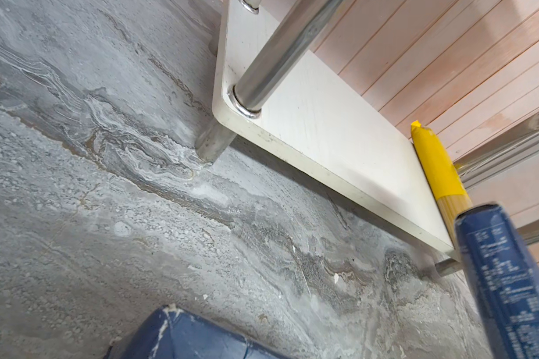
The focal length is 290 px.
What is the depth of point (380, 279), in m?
0.38
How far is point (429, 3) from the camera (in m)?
0.50
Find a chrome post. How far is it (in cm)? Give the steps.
Pixel: (301, 34)
Edges: (290, 9), (320, 30)
Size in the image = √((320 − 290)² + (30 − 9)²) = 37 px
Physical size ≈ 2.2 cm
Distance from the camera = focal length × physical size ÷ size in the image = 290 × 2.2 ÷ 37 = 17.2 cm
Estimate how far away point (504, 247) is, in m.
0.22
